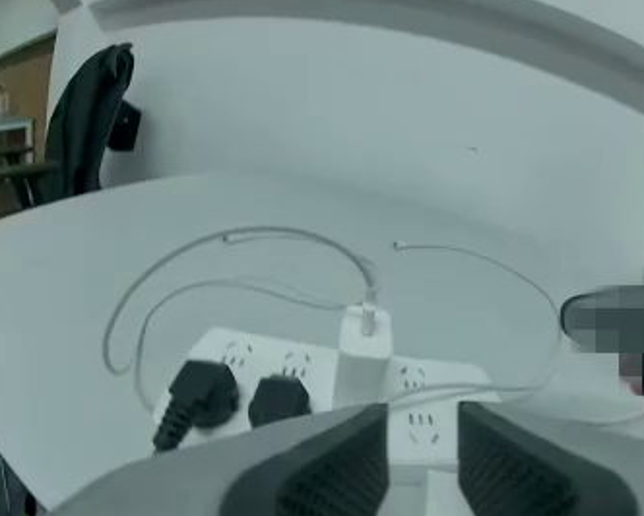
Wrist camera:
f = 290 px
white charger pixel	(365, 350)
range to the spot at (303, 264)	42.5 cm
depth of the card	no card in view
